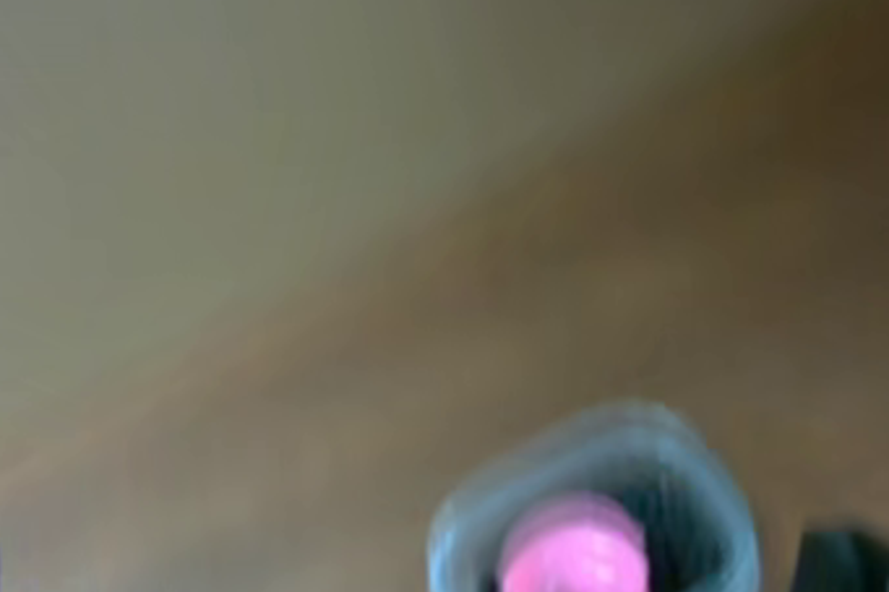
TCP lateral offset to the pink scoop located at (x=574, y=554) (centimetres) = right: 8.6
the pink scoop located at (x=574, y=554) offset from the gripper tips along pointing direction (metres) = 0.263
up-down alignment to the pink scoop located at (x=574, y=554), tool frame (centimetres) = down: 25.6
